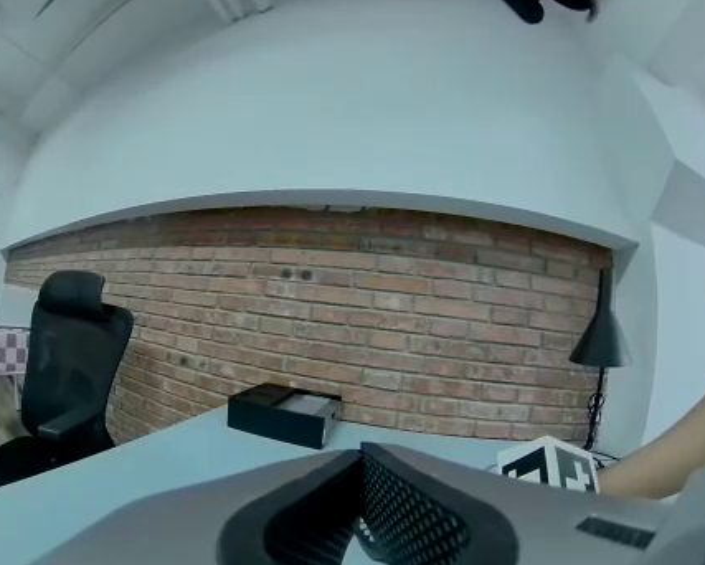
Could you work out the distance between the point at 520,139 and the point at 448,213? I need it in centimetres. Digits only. 33.5
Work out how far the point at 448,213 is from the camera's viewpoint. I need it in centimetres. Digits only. 75.7
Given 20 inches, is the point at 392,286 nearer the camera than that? No.
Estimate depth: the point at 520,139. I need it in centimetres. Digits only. 64.2
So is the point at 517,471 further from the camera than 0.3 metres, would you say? No.
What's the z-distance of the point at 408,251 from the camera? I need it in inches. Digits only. 29.6
